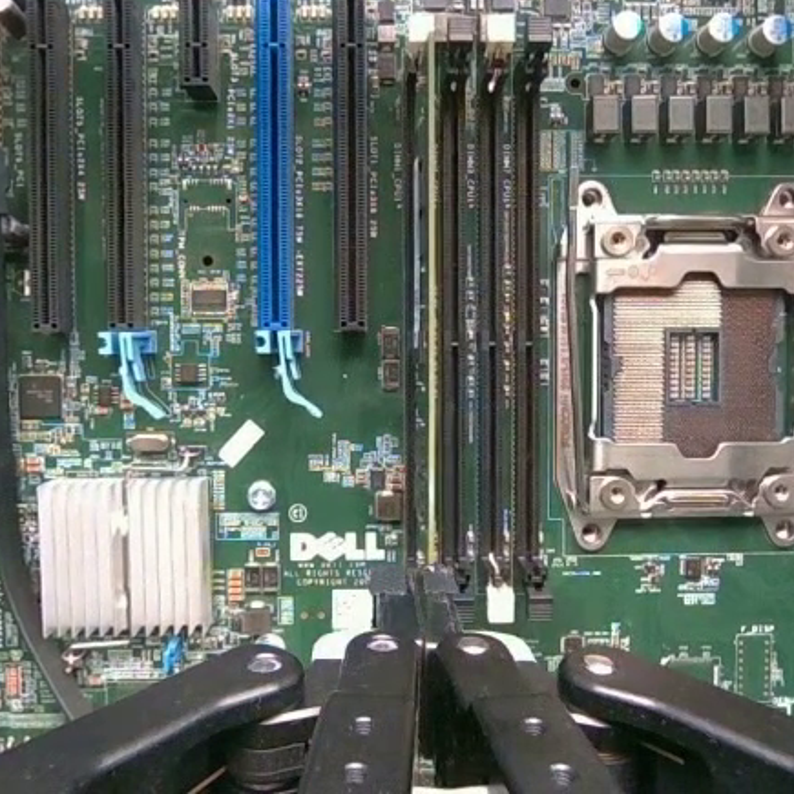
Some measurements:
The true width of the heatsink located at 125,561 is 0.05 m.
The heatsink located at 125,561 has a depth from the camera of 0.20 m.
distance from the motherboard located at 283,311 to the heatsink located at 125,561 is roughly 0.08 m
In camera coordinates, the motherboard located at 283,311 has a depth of 0.20 m.
